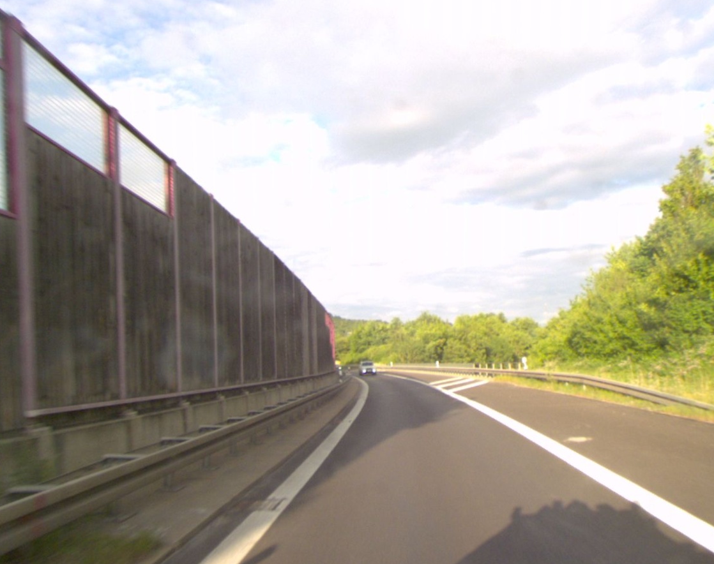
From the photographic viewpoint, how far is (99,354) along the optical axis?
7630mm

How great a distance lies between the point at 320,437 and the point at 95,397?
6477 mm

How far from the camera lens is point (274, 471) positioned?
8.61m

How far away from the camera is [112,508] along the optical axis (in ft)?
16.0

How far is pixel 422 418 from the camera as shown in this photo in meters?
16.2

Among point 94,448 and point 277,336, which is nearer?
point 94,448

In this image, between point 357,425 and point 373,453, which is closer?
point 373,453

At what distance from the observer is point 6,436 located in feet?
18.9

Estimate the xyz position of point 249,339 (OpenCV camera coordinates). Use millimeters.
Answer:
(-2607, 1486, 14756)

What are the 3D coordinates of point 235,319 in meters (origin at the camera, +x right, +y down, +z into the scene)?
(-2.70, 0.93, 13.66)

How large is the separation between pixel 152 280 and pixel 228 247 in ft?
13.7

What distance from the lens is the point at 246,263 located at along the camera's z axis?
14939 millimetres

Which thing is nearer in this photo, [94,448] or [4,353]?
[4,353]

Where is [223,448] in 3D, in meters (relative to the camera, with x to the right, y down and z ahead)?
(-1.80, 2.31, 7.96)

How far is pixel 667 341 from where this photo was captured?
19885 millimetres

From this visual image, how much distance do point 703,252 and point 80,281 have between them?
66.8 feet

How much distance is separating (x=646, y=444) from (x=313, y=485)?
5.92 metres

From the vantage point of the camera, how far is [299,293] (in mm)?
23172

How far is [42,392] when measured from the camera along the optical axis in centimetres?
641

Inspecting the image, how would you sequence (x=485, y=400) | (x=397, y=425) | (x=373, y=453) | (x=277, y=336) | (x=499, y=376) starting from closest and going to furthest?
1. (x=373, y=453)
2. (x=397, y=425)
3. (x=277, y=336)
4. (x=485, y=400)
5. (x=499, y=376)

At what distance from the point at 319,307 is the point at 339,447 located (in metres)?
19.2

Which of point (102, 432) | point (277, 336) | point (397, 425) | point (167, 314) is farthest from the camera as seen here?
point (277, 336)

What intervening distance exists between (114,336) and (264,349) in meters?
8.41
